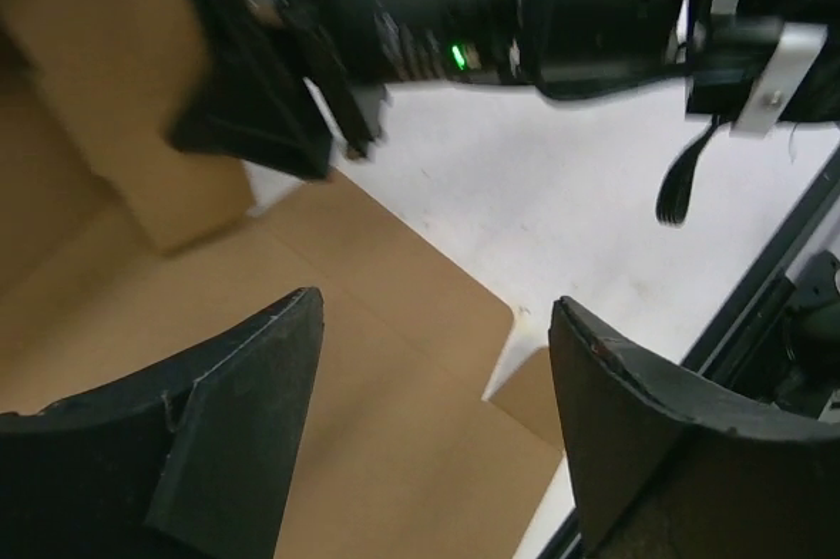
Approach-axis distance from fingertips to the box seen at (134, 256), please. I need it in cm. -> Estimated 10.3 centimetres.
Is the box seen at (134, 256) on the left or right of the gripper as seen in the photo? -> left
